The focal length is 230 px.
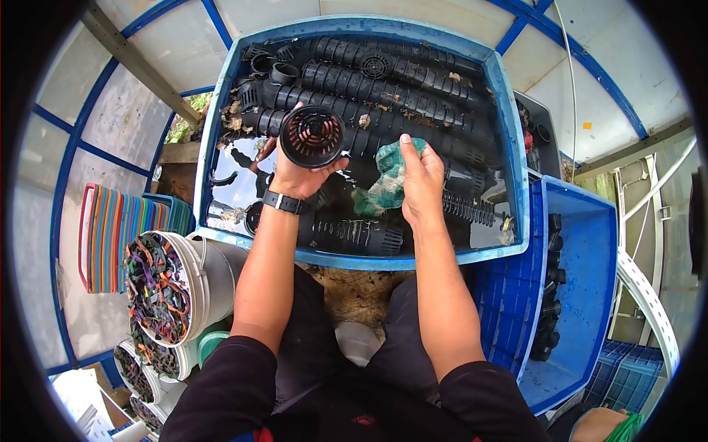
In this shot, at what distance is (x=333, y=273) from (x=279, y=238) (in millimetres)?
580

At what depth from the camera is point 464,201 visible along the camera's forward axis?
45.5 cm

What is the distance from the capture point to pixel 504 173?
19.11 inches

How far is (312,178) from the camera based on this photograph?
13.03 inches

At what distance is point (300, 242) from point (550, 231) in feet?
3.506

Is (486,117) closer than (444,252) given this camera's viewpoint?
No

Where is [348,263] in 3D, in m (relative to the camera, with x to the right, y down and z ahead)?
(-0.023, 0.075, 0.426)

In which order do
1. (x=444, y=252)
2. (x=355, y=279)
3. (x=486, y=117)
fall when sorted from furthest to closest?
(x=355, y=279) → (x=486, y=117) → (x=444, y=252)

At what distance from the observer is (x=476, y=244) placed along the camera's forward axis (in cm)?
45.5

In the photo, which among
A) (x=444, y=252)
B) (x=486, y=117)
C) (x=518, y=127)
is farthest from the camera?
(x=486, y=117)

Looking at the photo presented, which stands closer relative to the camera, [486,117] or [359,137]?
[359,137]

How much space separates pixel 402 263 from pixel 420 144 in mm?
224

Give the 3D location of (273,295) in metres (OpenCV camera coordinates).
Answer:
(-0.121, 0.100, 0.289)

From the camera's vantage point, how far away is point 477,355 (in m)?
0.281

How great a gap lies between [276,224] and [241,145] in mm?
284

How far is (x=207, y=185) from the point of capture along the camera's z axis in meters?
0.431

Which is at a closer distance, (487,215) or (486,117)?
(487,215)

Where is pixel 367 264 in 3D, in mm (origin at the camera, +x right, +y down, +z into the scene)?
(13, 78, 427)

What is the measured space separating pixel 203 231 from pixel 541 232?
0.826 meters

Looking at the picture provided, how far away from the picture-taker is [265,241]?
301 millimetres

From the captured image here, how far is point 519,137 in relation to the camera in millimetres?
432

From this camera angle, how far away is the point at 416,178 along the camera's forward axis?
0.961 ft

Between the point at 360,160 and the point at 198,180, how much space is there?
375mm
